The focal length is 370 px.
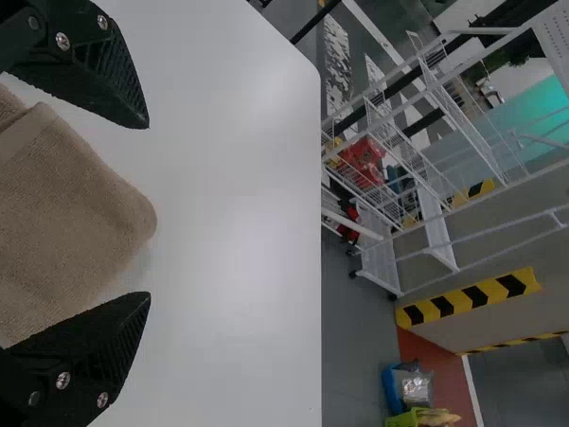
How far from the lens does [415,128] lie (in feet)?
7.305

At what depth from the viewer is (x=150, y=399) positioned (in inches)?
13.39

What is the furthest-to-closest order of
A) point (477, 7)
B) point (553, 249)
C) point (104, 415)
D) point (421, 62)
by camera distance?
point (477, 7)
point (553, 249)
point (421, 62)
point (104, 415)

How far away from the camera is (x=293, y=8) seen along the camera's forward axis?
3.536 m

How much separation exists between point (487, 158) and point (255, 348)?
4.985ft

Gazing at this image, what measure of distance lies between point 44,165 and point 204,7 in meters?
0.531

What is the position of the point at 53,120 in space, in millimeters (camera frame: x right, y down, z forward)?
(-191, -77, 308)

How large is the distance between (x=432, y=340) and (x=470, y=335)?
0.234 m

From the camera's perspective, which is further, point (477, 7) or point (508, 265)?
point (477, 7)

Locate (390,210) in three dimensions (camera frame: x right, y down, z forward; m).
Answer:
(0.643, -0.017, 2.255)

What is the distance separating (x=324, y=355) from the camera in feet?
5.646

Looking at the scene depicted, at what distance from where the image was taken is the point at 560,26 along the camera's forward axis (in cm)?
111.6

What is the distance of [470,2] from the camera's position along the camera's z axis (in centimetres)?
843.6

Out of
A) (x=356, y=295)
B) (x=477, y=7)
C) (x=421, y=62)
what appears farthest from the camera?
(x=477, y=7)

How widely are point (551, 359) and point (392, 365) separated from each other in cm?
367.9

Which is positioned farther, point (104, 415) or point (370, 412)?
point (370, 412)

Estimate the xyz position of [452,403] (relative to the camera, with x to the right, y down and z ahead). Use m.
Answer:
(1.061, 1.210, 2.337)

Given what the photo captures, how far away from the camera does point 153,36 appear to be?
56.6cm

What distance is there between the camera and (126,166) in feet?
1.426

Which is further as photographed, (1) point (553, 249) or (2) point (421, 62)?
(1) point (553, 249)

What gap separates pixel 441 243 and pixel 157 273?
1.869 meters

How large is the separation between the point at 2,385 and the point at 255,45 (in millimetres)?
784

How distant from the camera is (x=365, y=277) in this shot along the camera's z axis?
224.4 cm
